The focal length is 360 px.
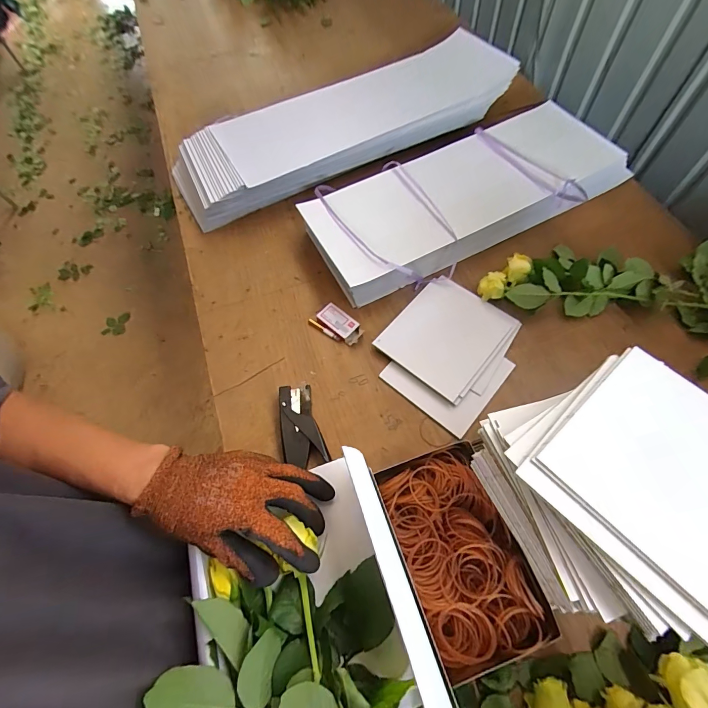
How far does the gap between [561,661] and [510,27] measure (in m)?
1.45

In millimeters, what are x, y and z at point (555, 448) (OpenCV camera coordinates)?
(165, 77, 295)

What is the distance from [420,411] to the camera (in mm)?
556

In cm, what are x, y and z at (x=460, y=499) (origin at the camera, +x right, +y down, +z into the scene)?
(12.5, 17.2, 42.3)

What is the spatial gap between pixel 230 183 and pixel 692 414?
0.76m

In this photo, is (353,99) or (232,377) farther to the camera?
(353,99)

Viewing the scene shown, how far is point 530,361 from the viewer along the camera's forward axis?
1.926 ft

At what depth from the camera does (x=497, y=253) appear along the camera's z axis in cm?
71.1

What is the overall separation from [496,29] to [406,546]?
1374 mm

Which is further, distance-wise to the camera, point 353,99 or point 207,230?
point 353,99

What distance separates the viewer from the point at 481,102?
753mm

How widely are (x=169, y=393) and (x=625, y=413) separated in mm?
1606

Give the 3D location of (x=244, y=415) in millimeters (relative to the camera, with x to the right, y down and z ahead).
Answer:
(-174, 98, 573)

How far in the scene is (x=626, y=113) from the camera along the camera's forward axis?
0.85 meters

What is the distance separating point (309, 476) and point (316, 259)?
0.46m

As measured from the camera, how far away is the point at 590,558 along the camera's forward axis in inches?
10.75

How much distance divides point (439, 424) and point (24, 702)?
47.7 cm

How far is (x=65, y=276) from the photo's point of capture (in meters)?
2.02

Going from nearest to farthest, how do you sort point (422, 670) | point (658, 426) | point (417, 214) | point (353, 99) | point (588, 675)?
point (422, 670)
point (658, 426)
point (588, 675)
point (417, 214)
point (353, 99)

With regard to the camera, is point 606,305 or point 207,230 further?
point 207,230

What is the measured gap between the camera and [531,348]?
0.59 meters

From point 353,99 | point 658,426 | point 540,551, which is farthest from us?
point 353,99

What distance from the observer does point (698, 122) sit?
726 millimetres
